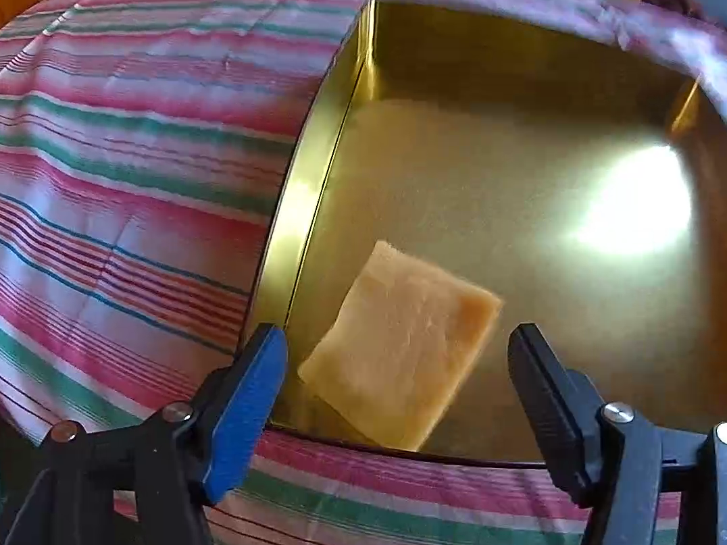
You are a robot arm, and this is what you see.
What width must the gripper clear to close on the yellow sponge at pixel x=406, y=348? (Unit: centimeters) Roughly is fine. 5
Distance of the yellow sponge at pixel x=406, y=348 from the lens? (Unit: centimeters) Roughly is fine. 15
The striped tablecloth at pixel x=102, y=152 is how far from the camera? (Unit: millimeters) 238
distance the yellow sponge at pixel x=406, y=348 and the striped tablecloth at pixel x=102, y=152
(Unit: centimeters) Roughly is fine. 25
